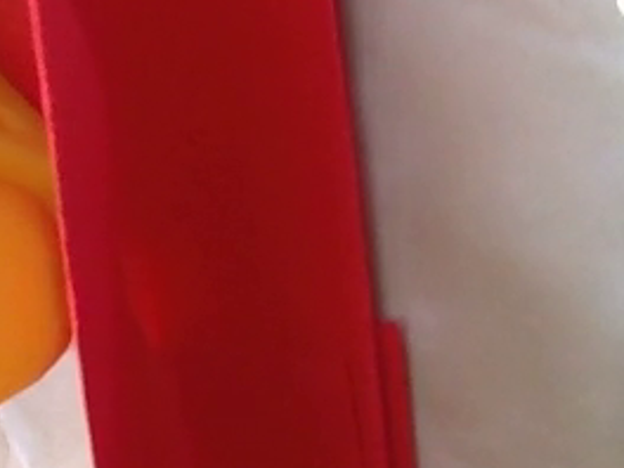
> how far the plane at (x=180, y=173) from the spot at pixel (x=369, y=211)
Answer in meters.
Around 0.016m.
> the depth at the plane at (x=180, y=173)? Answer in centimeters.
I'd say 7.7cm.
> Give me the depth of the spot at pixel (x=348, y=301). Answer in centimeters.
Roughly 7.7cm.
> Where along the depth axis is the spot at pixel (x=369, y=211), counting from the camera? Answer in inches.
I'd say 3.2in.
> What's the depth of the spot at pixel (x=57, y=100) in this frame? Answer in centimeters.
The camera is 7.2cm from the spot at pixel (x=57, y=100).
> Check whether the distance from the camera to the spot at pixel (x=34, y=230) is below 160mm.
Yes.
